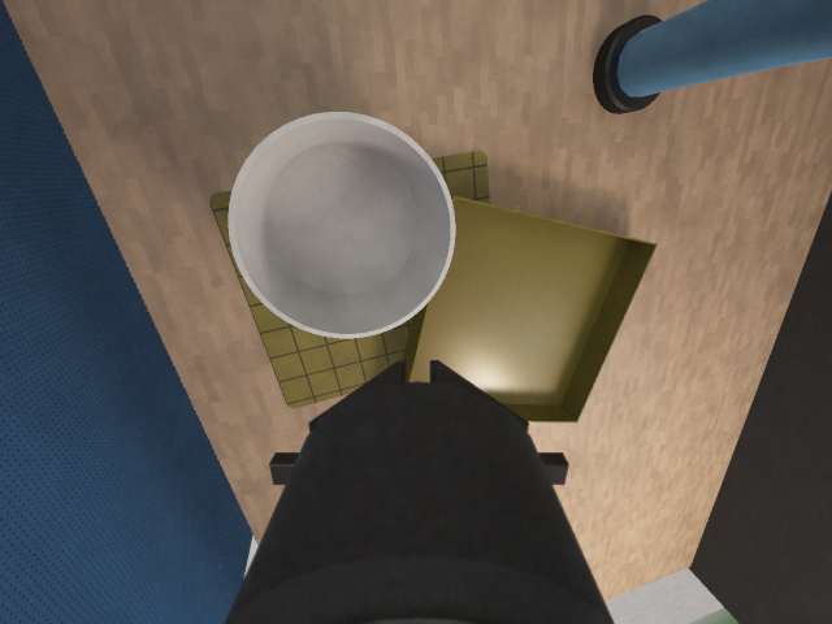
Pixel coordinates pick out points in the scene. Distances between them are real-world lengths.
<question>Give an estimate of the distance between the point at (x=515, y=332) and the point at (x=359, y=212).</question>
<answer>0.278 metres</answer>
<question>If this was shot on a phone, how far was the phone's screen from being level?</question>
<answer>26°</answer>
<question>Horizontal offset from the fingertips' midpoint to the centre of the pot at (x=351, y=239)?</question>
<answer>0.046 metres</answer>
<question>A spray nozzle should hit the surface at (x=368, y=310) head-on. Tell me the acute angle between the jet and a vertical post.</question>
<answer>85°</answer>
